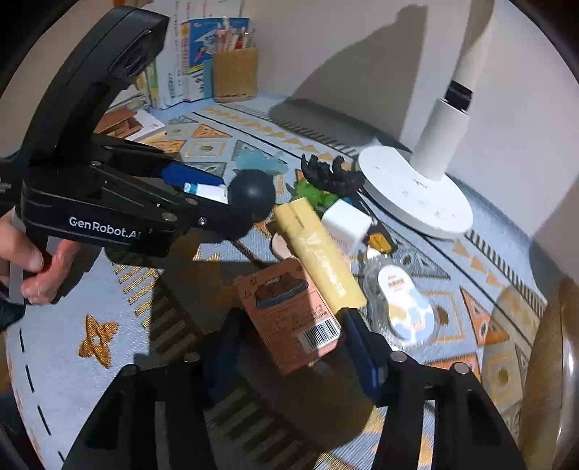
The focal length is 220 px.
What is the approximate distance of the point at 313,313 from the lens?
0.110 m

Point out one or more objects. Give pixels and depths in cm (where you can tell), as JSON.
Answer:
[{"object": "clear-wrapped tape dispenser", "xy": [404, 303]}, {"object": "white charger cube", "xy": [345, 221], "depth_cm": 14.4}, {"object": "orange box", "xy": [290, 315], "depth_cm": 10.9}, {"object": "cork pen cup", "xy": [235, 75], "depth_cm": 31.9}, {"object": "yellow case", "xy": [318, 253], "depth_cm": 12.9}, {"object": "black braided cord", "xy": [328, 174]}]

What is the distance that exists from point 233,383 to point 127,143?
193mm

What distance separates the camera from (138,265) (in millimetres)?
136

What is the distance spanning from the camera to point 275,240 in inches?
6.05

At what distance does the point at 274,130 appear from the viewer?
28.2 cm

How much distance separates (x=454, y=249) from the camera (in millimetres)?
182

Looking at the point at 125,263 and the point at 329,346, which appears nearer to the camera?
the point at 329,346

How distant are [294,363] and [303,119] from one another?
1.165 ft

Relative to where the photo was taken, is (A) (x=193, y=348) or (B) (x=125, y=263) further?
(B) (x=125, y=263)

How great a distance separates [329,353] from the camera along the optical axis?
4.66 inches

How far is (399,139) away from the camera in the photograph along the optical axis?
0.948 feet

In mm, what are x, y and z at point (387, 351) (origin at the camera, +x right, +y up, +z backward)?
(39, -39, -79)

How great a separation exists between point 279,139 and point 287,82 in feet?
0.718

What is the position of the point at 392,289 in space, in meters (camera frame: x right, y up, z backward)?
(0.063, -0.021, -0.130)

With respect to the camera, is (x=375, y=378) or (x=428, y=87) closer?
(x=375, y=378)

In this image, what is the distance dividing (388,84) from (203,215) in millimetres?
333

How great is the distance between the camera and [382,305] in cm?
12.5
